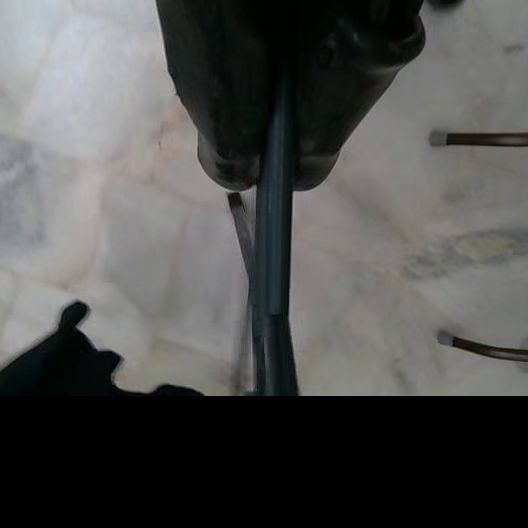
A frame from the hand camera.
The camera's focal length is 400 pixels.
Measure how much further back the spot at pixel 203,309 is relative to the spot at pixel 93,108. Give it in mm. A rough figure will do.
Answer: 100 millimetres
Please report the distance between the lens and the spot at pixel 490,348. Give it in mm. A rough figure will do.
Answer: 700 millimetres
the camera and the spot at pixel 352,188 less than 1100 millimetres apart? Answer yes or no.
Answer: yes
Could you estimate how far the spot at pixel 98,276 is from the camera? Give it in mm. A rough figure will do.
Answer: 697 millimetres
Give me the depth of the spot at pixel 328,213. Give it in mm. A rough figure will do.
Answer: 685 millimetres
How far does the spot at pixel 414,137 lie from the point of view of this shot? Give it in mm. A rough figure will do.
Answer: 658 millimetres
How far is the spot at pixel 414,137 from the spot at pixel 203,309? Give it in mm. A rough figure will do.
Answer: 473 millimetres
